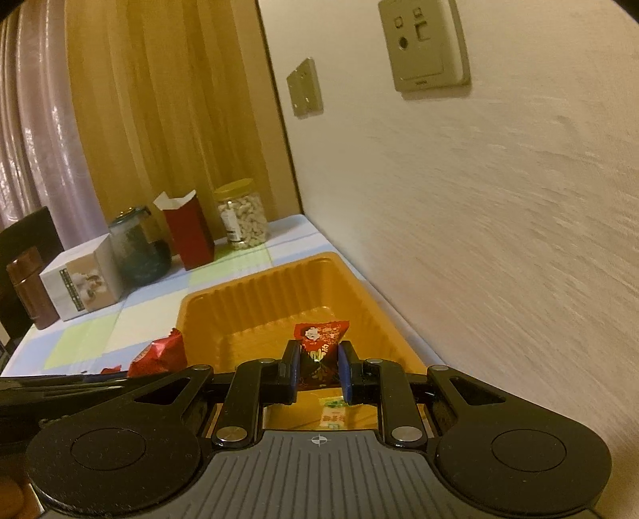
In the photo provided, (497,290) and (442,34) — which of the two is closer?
(442,34)

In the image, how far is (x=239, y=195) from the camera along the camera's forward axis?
1.954 feet

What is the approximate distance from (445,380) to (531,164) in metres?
0.126

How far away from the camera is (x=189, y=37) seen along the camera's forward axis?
49.2 cm

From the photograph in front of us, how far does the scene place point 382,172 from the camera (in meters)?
0.298

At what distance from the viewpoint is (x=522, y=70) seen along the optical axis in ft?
0.322

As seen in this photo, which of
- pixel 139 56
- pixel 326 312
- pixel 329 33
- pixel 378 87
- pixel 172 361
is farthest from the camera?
pixel 139 56

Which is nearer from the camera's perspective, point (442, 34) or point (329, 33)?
point (442, 34)

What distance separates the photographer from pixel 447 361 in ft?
0.905

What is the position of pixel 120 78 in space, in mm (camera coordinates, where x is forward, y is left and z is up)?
(481, 476, 475)

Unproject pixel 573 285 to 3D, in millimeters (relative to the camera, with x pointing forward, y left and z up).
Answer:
(116, -136, -5)

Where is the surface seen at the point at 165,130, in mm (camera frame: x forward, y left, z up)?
(582, 361, 345)

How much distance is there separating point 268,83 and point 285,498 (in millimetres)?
762

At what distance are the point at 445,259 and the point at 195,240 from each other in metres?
0.510

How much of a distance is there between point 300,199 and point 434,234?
56.4 centimetres

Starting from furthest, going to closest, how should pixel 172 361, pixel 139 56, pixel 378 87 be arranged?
pixel 139 56 > pixel 378 87 > pixel 172 361

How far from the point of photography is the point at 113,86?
0.484m

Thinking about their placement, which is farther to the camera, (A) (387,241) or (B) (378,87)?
(A) (387,241)

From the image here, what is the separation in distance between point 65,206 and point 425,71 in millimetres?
1836

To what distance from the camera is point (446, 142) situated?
0.184 m

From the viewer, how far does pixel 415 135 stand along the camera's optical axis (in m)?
0.217

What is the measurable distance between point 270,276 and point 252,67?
54.1 cm

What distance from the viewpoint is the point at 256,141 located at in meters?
0.662
